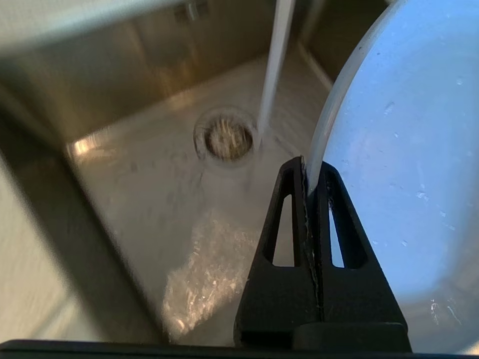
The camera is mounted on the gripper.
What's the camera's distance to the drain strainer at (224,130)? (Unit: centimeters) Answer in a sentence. The distance between the lens and the drain strainer at (224,130) is 57 centimeters.
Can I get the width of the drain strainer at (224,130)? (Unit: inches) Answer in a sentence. The estimated width of the drain strainer at (224,130) is 4 inches.
